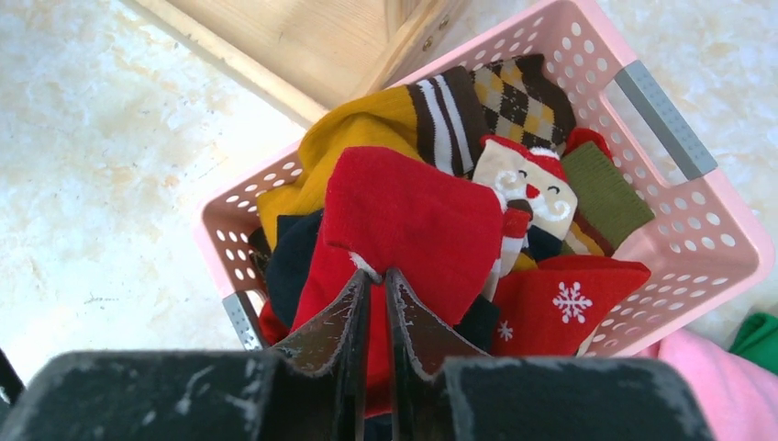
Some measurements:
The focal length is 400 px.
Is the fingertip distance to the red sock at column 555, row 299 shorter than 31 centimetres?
Yes

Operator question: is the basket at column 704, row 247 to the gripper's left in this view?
No

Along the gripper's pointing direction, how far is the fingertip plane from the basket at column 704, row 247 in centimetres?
7.2 centimetres

